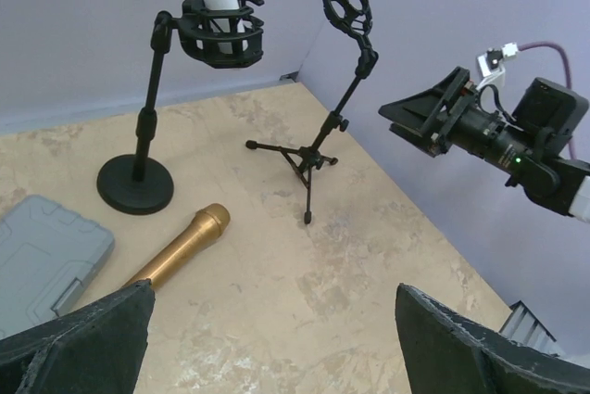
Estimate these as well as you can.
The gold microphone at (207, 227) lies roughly 0.43 m from the fingertips.
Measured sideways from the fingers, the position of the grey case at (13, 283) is 0.29 m left.
